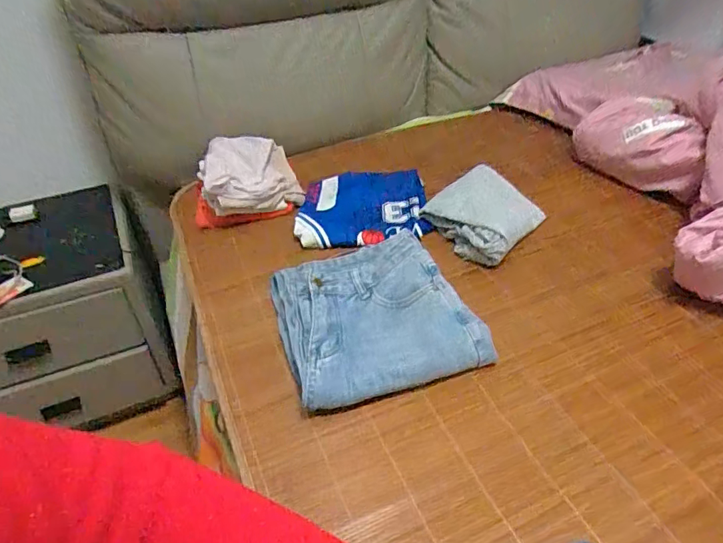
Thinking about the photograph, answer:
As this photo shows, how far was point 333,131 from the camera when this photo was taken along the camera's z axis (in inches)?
56.92

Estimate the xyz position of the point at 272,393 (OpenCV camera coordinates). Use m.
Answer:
(-0.114, 0.156, 0.639)

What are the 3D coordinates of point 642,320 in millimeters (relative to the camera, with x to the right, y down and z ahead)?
(412, 72, 716)

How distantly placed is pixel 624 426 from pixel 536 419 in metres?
0.101

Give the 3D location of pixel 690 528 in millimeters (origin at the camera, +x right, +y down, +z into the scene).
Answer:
(329, 257, 487)

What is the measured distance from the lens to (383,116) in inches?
52.71

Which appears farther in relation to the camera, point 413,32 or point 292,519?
point 413,32

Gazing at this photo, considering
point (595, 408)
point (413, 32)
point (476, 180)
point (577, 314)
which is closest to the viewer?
point (595, 408)

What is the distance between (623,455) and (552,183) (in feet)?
2.150

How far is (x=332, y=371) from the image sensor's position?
0.604 metres

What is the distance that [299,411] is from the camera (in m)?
0.609

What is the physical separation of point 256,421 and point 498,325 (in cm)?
35.5

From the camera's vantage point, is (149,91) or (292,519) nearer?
(292,519)

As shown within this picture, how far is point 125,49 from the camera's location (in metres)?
0.967

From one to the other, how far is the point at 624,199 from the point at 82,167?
1200 millimetres

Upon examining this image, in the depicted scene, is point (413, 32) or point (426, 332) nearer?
point (426, 332)

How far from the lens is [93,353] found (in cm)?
109.1

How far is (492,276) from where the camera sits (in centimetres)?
79.0

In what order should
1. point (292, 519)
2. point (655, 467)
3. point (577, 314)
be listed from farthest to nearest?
1. point (577, 314)
2. point (655, 467)
3. point (292, 519)

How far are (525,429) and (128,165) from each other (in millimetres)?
1030

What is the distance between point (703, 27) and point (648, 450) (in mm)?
1341

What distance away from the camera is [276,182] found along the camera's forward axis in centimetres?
91.9

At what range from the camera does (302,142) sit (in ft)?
5.033
